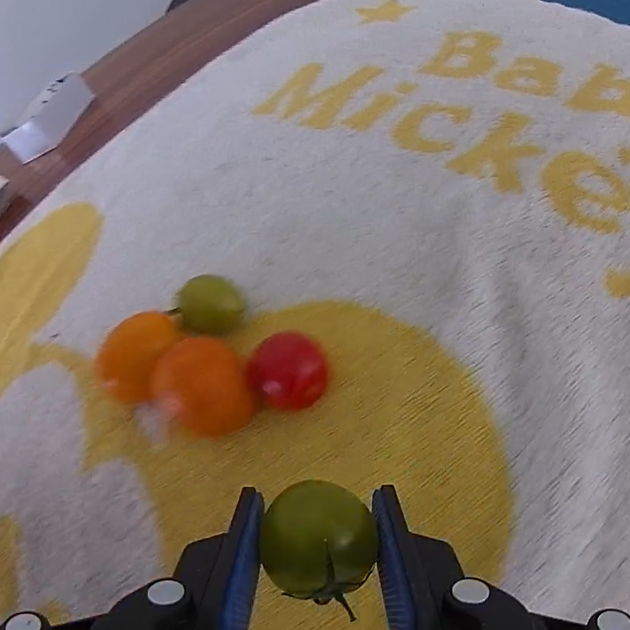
Query: To place a cup beside the green fruit at column 320, row 541 on the side away from the orange fruit at column 198, row 382, should it go right or left of the green fruit at column 320, row 541 in the image?
Result: Right
Query: Moving leftward in the image from the green fruit at column 320, row 541, is the gripper heading away from or toward the orange fruit at column 198, row 382?
Result: Toward
Query: Using a heat-style depth colormap where near is light and far is dark, would the orange fruit at column 198, row 382 or the green fruit at column 320, row 541 be the lighter patch? Answer the green fruit at column 320, row 541 or the orange fruit at column 198, row 382.
Result: The green fruit
